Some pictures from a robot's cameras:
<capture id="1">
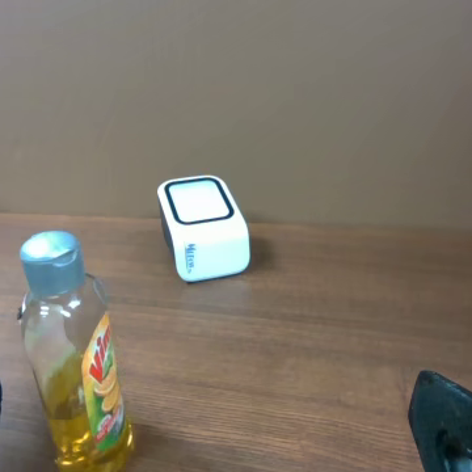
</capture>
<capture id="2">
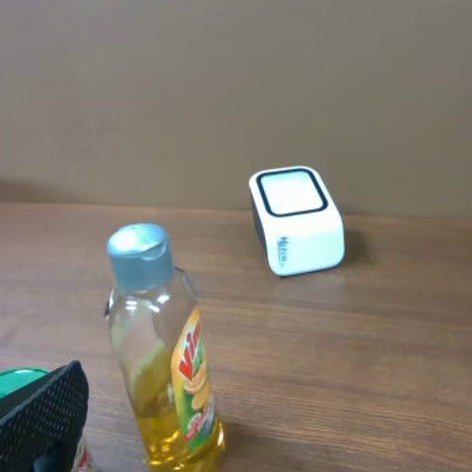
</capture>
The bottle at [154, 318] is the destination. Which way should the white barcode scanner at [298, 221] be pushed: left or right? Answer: Left.
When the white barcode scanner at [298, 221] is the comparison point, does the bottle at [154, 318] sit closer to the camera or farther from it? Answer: Closer.
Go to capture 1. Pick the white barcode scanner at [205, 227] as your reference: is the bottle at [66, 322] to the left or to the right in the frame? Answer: Left.
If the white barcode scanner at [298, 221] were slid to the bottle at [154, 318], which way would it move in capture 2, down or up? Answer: Down.
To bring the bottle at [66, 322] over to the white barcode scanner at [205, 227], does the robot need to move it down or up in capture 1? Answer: Up.
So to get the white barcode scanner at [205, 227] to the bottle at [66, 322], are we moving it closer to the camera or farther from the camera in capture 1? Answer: Closer.
